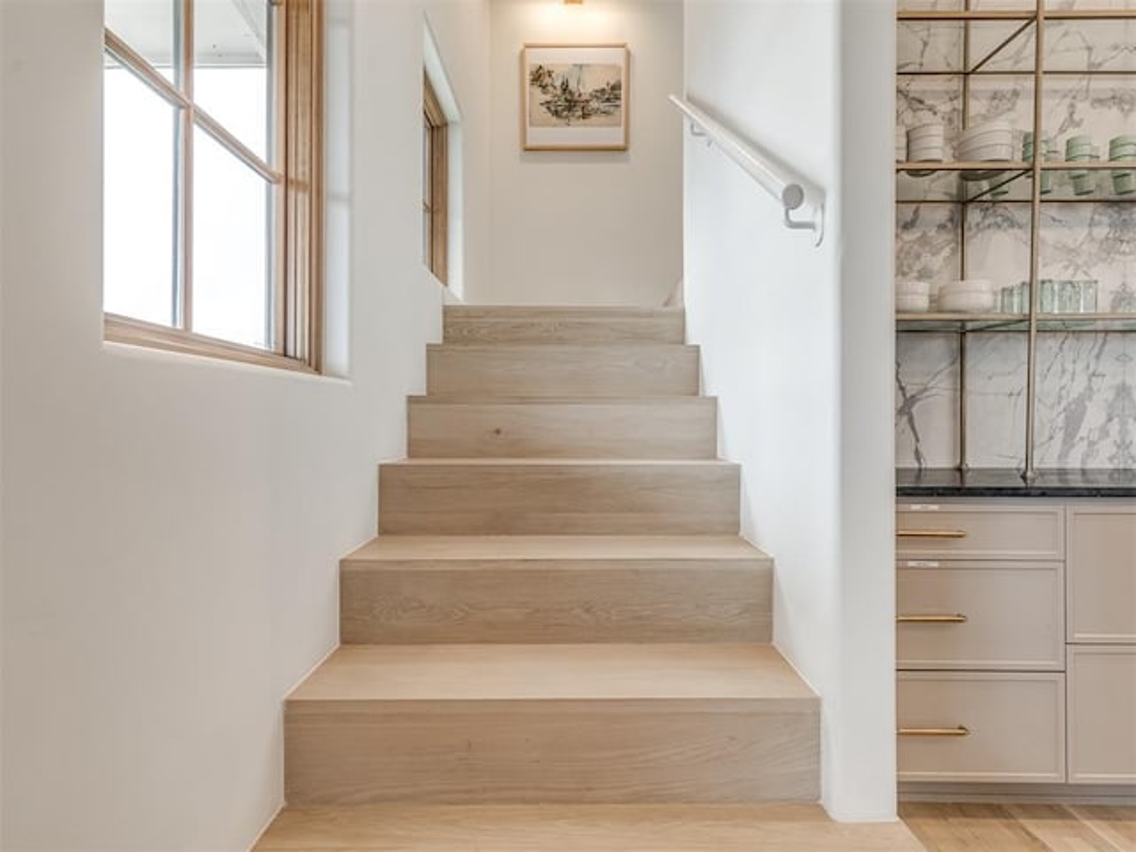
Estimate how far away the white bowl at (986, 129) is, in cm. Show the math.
Opposite edges: (963, 131), (1013, 127)
Physical size ≈ 15.4 cm
Size in the image = √((1013 − 963)² + (131 − 127)²) = 50 px
Focal length ≈ 720 px
Distance = focal length × physical size / size in the image = 720 × 15.4 / 50 = 221.8 cm
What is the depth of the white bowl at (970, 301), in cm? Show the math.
Opposite edges: (939, 299), (994, 302)
Physical size ≈ 17.2 cm
Size in the image = √((994 − 939)² + (302 − 299)²) = 55 px
Distance = focal length × physical size / size in the image = 720 × 17.2 / 55 = 225.2 cm
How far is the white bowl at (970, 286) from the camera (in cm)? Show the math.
Opposite edges: (940, 287), (994, 287)
Physical size ≈ 16.8 cm
Size in the image = 994 − 940 = 54 px
Distance = focal length × physical size / size in the image = 720 × 16.8 / 54 = 224.0 cm
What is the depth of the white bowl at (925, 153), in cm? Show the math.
Opposite edges: (907, 153), (943, 154)
Physical size ≈ 11.3 cm
Size in the image = √((943 − 907)² + (154 − 153)²) = 36 px
Distance = focal length × physical size / size in the image = 720 × 11.3 / 36 = 226.0 cm
